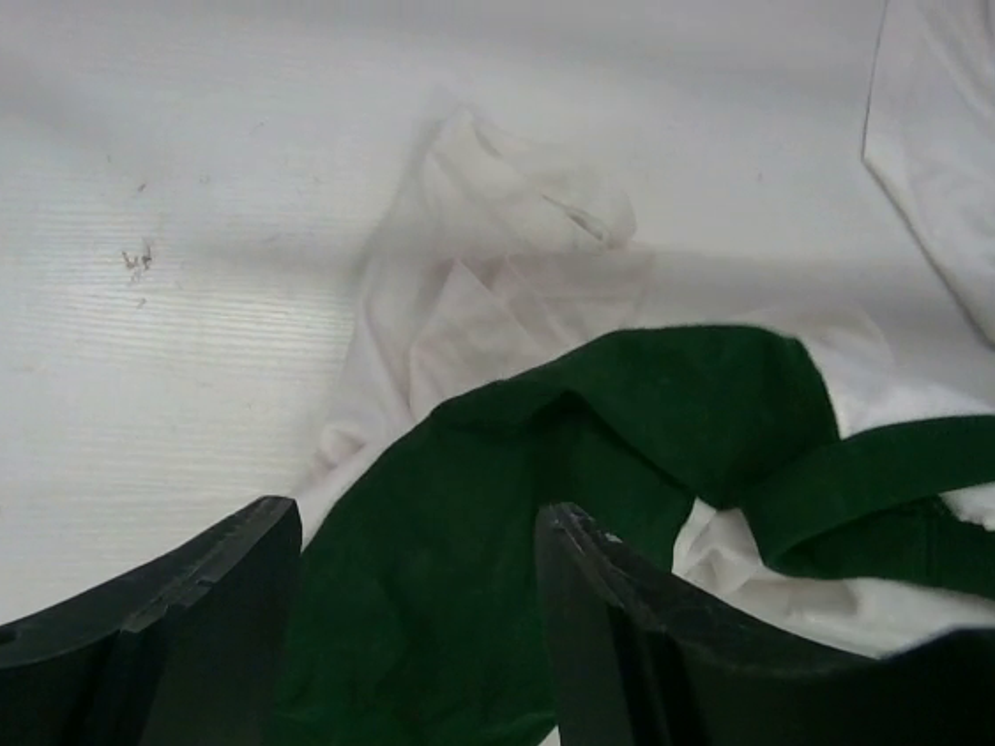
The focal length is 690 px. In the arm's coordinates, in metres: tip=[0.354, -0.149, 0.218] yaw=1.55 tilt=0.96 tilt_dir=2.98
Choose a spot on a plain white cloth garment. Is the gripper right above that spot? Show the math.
Plain white cloth garment: at (939, 128)
Where the gripper would land: (358, 496)
Gap right in the picture ≈ 0.343 m
Gap up in the picture ≈ 0.216 m
Picture right, in the arm's axes = (cos(yaw), sin(yaw)) = (cos(1.55), sin(1.55)) = (0.021, 1.000)
Picture up, in the arm's axes = (-sin(yaw), cos(yaw)) = (-1.000, 0.021)
Move = gap right × picture right + gap up × picture up = 0.343 × (0.021, 1.000) + 0.216 × (-1.000, 0.021) = (-0.209, 0.348) m
Target = tip + move = (0.354, -0.149) + (-0.209, 0.348) = (0.145, 0.199) m
Length of the move = √((-0.209)² + 0.348²) = 0.406 m
Lined up (within 0.02 m)? 0.406 ≥ 0.02, so no
